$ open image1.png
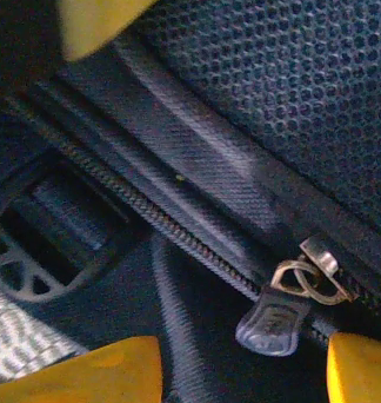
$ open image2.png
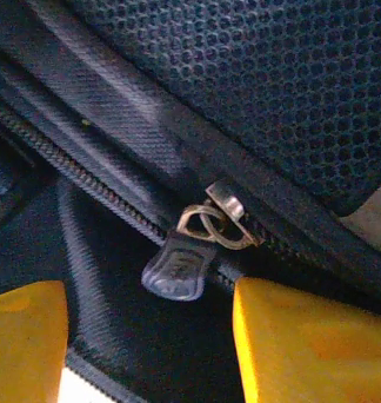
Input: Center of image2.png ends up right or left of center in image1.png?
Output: right
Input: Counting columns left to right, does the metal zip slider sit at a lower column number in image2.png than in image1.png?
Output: yes
